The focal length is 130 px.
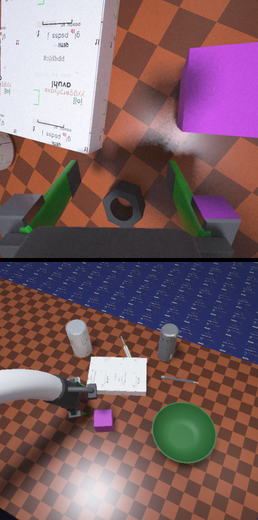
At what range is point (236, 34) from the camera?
10.8 cm

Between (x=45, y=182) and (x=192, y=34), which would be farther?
(x=45, y=182)

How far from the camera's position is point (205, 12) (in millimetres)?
112

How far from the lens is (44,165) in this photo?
183 millimetres

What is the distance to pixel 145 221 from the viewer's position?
5.77 inches

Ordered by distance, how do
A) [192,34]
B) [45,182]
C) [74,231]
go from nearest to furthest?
[74,231] < [192,34] < [45,182]

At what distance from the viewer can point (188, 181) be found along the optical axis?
129 mm

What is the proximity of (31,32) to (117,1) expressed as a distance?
0.310 ft

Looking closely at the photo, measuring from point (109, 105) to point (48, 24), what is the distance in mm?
97

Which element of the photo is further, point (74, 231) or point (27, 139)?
point (27, 139)

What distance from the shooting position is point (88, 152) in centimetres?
12.8

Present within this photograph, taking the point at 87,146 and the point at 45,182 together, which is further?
the point at 45,182

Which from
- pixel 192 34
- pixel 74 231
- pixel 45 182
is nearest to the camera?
pixel 74 231

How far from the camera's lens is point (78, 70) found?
0.121m

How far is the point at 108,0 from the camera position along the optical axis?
113mm

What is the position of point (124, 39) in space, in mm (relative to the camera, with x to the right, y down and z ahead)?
(-5, -94, 135)

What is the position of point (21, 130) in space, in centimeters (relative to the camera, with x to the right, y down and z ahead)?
(-12.5, 0.2, 15.0)

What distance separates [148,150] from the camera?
138 millimetres

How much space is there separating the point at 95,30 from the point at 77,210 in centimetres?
20.9

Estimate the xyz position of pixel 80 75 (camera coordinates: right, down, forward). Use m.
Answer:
(-0.046, -0.050, 0.121)

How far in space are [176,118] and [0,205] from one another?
315 millimetres

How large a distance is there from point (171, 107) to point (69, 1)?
13.6cm

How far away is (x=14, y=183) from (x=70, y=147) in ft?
0.519
